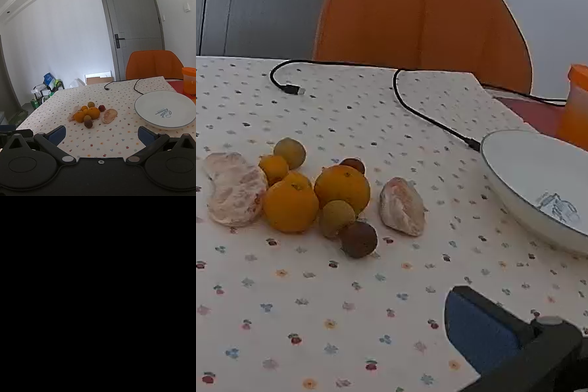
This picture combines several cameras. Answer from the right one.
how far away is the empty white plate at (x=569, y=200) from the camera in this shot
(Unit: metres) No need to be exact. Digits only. 0.49
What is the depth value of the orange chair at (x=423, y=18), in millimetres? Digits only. 918
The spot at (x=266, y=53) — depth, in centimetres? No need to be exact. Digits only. 176
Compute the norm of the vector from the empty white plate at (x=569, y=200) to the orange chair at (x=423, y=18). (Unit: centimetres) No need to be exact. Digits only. 56
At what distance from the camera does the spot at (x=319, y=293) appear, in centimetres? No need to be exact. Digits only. 30
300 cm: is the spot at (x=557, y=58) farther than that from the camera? No
